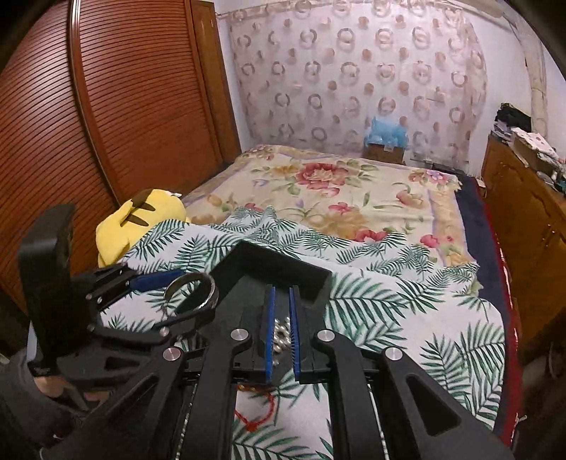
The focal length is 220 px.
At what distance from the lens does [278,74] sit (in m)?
1.578

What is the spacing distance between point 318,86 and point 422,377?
204.6cm

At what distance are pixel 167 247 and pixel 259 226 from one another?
0.404 m

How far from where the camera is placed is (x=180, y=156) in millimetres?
1014

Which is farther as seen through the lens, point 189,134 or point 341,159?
point 341,159

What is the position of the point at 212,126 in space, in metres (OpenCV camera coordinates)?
(-0.424, -0.685, 1.161)

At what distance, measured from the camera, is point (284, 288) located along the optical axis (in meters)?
0.272

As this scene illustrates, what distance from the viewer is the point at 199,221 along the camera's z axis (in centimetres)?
83.3

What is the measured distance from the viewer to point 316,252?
2.227 feet

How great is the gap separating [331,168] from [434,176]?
1.977 feet

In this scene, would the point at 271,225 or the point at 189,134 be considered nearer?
the point at 271,225

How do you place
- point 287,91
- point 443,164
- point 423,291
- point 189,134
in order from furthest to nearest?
point 287,91, point 443,164, point 189,134, point 423,291

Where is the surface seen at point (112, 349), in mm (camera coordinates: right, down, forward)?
(-116, 76, 100)

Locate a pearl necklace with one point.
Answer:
(283, 334)

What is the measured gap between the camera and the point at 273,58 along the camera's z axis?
147.6cm

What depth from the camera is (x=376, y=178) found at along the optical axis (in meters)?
1.011

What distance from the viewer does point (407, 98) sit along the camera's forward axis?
1.292 meters

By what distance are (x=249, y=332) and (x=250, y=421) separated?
17.1cm
